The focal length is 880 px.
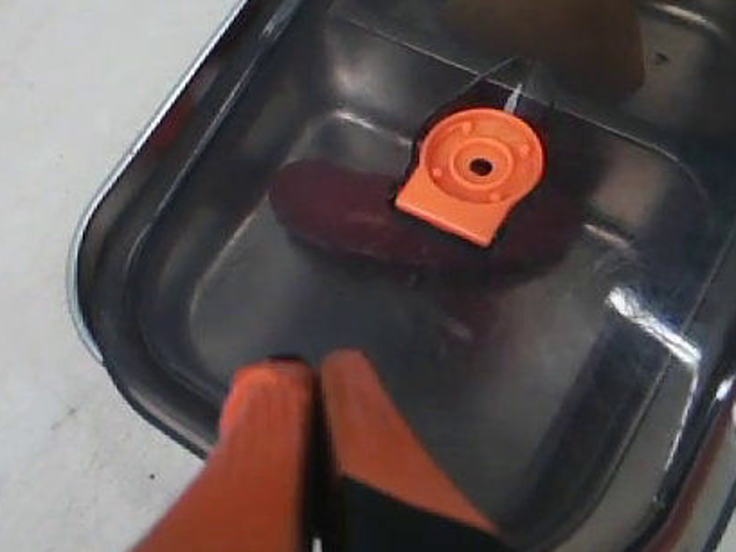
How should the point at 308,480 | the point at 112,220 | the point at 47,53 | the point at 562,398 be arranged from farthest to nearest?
1. the point at 47,53
2. the point at 562,398
3. the point at 112,220
4. the point at 308,480

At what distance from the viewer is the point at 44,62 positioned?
345 millimetres

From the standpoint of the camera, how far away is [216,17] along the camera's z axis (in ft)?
1.125

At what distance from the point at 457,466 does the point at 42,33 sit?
238 millimetres

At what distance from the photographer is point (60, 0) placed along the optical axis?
356mm

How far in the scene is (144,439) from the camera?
0.284m

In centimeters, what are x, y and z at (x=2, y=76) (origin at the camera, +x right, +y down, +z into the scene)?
(-14.8, -8.0, 34.5)

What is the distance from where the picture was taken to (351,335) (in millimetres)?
284

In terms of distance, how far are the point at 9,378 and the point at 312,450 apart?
23.1 cm

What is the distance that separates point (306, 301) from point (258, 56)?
0.080m

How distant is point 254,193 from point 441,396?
89 millimetres

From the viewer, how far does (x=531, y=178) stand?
22.6 centimetres

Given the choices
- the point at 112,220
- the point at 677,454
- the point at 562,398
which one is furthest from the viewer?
the point at 562,398

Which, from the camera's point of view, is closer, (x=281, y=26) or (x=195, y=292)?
(x=281, y=26)

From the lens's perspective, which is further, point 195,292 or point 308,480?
point 195,292

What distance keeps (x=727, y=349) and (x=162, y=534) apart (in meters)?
0.162

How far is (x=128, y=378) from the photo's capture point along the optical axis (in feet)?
0.736

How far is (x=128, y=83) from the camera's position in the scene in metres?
0.336

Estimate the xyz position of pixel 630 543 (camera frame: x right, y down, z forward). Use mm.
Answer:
(54, 55, 195)

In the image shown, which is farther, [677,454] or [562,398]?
[562,398]

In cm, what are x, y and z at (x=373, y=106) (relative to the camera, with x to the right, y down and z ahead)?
(0.2, -5.6, 29.2)

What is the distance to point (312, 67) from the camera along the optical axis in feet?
0.909

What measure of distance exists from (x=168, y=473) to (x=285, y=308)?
2.46 inches
